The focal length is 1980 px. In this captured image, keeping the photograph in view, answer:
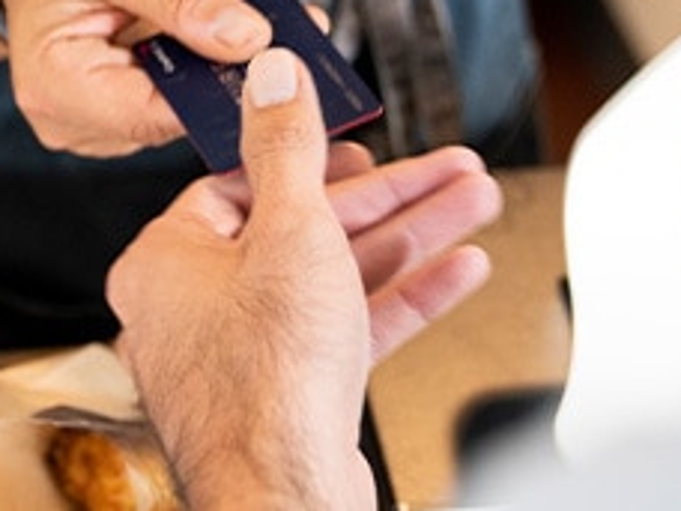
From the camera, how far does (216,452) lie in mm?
590

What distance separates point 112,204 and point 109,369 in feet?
0.97

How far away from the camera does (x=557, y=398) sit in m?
0.81

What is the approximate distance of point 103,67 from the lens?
2.70 feet

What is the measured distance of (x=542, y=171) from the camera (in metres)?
0.95

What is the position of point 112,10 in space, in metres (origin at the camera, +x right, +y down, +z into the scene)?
(-0.10, -0.10, 0.84)

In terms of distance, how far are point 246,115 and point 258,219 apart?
7 centimetres

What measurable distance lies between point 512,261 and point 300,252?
272 millimetres

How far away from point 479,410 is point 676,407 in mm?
137

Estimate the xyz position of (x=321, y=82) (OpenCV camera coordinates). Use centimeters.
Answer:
(-1, -7, 75)

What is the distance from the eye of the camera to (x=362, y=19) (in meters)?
1.08

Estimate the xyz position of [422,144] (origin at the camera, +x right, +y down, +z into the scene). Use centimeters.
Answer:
(4, -6, 107)

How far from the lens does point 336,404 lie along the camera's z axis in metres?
0.60

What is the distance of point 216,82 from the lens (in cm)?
78

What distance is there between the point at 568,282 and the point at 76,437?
21 cm

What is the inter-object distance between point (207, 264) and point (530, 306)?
221 millimetres

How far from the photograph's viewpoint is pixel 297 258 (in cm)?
64

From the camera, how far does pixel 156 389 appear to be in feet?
2.17
